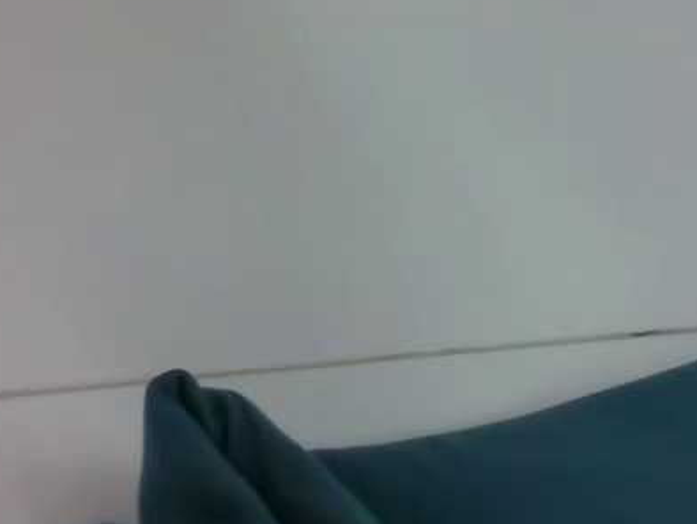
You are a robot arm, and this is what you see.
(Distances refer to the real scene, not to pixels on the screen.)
the spot at (x=298, y=126) / the spot at (x=147, y=464) distance	23.7cm
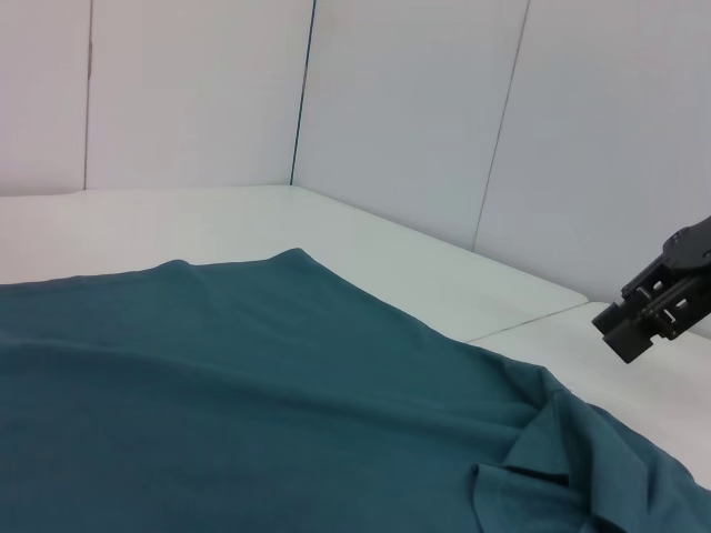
the spot at (x=171, y=228) / the spot at (x=140, y=217) distance	5.5cm
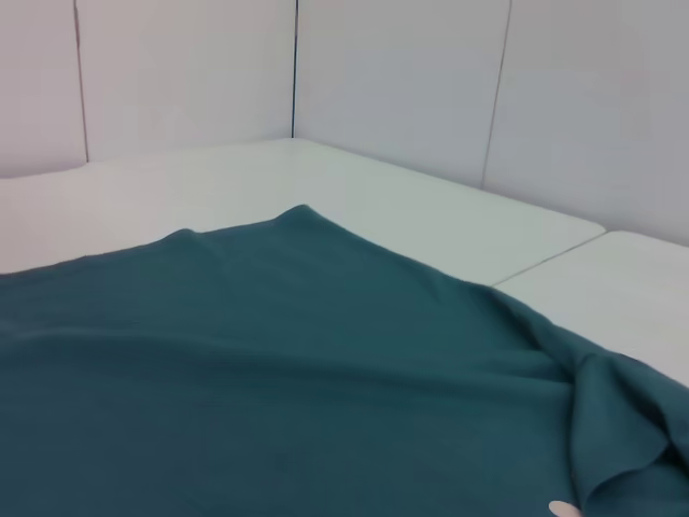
the spot at (x=601, y=259) / the spot at (x=273, y=145) distance	58.5cm
